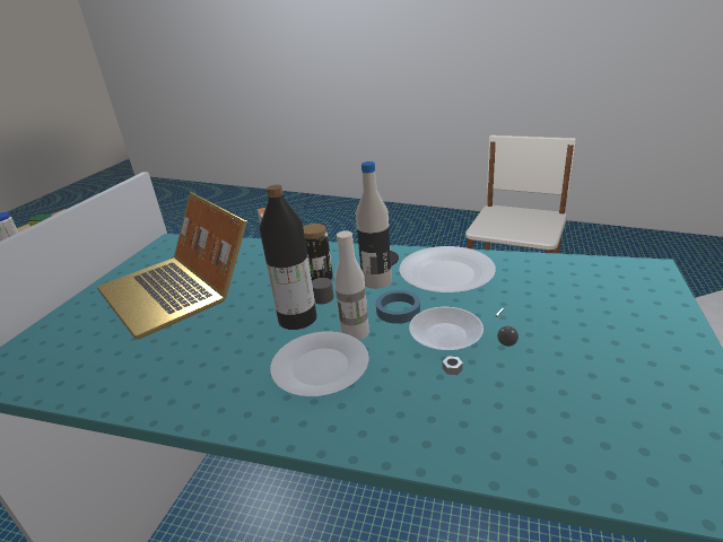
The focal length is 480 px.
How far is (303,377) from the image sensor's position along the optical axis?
2.968 feet

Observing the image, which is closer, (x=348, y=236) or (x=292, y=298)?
(x=348, y=236)

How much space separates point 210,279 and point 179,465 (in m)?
0.905

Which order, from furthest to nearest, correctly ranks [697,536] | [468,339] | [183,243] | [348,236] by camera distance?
1. [183,243]
2. [468,339]
3. [348,236]
4. [697,536]

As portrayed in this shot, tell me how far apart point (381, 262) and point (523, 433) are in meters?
0.516

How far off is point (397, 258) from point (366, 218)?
0.792 ft

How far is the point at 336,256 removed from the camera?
133.7 centimetres

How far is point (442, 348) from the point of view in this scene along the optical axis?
938mm

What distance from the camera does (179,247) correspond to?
1.372 metres

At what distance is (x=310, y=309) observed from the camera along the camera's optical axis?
1.046 m

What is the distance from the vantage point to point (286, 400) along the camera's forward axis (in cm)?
86.2

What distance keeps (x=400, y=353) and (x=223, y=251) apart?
1.746 ft

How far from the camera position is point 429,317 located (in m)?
1.023

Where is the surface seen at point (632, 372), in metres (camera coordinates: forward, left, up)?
(0.852, -0.480, -0.179)

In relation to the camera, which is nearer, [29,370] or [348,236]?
[348,236]

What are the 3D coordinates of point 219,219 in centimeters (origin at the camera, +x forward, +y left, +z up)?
(122.2, 36.1, 13.1)

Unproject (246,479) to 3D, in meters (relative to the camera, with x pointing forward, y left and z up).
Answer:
(1.789, 0.428, -0.777)

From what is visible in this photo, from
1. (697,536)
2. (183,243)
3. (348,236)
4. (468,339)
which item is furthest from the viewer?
(183,243)

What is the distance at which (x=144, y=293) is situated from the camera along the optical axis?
122.4 centimetres

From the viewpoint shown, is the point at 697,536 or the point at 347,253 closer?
the point at 697,536

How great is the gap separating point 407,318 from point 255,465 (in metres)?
1.147

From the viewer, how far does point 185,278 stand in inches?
50.09

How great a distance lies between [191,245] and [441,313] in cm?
71.9
